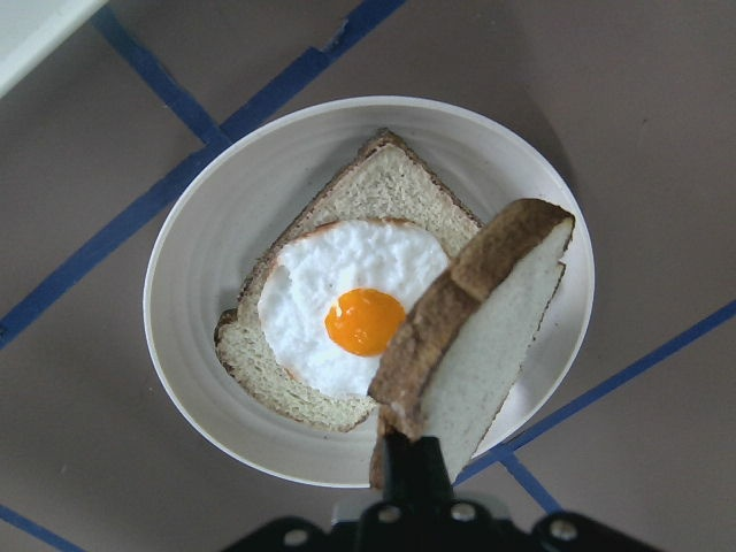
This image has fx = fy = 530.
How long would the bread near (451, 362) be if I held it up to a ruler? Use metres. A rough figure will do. 0.09 m.
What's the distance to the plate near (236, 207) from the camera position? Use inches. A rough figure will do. Estimated at 9 in.
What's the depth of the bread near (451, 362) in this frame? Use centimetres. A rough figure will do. The camera is 16 cm from the bread near (451, 362).
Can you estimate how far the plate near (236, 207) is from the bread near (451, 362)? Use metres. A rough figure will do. About 0.11 m.
